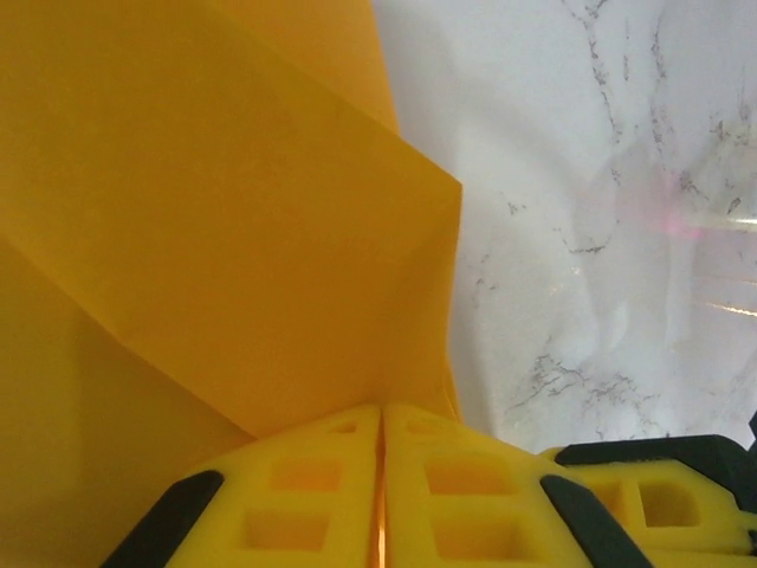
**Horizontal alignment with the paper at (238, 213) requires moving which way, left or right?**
left

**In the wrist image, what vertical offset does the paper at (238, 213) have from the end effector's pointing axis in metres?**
up: 0.049 m

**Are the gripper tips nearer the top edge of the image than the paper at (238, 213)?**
no

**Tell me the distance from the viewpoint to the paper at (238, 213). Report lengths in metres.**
0.066 m

